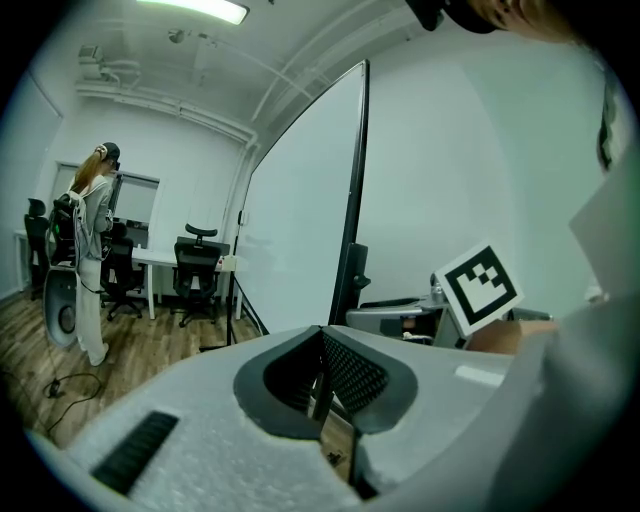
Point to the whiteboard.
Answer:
[299, 199]

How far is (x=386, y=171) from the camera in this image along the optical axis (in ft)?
2.474

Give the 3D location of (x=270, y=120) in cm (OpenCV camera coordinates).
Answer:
(-101.0, -269.6, 235.4)

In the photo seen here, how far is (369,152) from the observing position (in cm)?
84.6

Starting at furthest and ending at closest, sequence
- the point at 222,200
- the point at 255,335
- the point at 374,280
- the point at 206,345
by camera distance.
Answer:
1. the point at 222,200
2. the point at 255,335
3. the point at 206,345
4. the point at 374,280

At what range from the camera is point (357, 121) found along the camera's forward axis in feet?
0.817

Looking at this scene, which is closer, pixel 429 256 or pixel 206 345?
pixel 429 256

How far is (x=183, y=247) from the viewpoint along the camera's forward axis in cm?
129.3

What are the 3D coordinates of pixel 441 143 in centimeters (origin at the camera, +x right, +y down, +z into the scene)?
(57.8, -53.3, 50.8)

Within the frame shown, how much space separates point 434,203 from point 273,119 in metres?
3.375

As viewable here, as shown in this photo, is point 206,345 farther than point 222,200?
No

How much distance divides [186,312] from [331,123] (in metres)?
2.533

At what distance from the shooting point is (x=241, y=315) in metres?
2.016

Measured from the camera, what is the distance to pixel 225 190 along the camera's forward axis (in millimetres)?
2176

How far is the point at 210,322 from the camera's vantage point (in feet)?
5.329

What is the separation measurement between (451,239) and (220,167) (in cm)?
305.3

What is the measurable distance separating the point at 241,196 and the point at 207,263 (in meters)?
1.428

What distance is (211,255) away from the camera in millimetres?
1506
